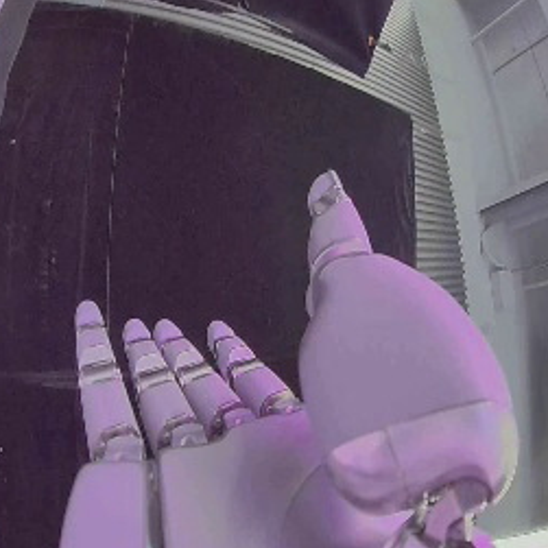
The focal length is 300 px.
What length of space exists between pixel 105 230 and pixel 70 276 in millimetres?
139

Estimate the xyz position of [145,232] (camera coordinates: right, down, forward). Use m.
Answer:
(-0.357, -0.086, 0.773)

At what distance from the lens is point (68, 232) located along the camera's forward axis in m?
0.70

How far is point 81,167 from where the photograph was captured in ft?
2.34

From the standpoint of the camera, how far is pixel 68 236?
0.70 meters

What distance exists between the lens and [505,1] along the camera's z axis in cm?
161.4

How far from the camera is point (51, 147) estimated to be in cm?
67.3

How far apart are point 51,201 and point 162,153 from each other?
0.34m

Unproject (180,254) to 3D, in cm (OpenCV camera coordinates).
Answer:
(-25.6, -4.0, 78.4)

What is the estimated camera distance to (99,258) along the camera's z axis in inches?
28.89

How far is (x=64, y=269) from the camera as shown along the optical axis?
2.260 ft

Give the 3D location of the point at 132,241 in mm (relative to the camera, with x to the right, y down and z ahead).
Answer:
(-390, -65, 760)

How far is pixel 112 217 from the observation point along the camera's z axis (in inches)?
28.92

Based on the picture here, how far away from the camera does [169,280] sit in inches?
31.20
